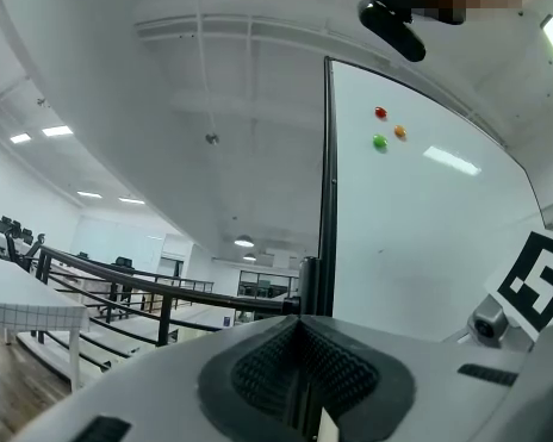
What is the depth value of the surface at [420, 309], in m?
It's about 0.187 metres away.
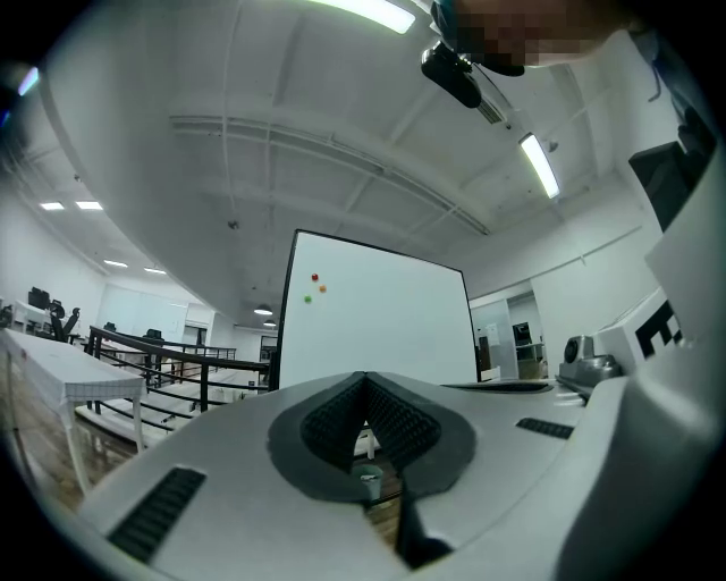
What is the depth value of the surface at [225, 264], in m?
It's about 4.107 metres away.
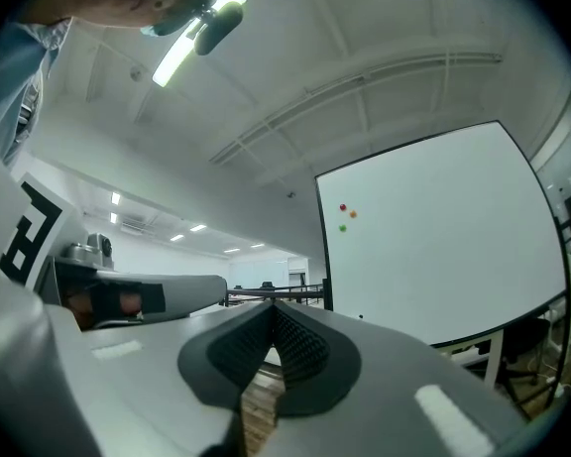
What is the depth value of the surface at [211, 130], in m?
It's about 2.234 metres away.
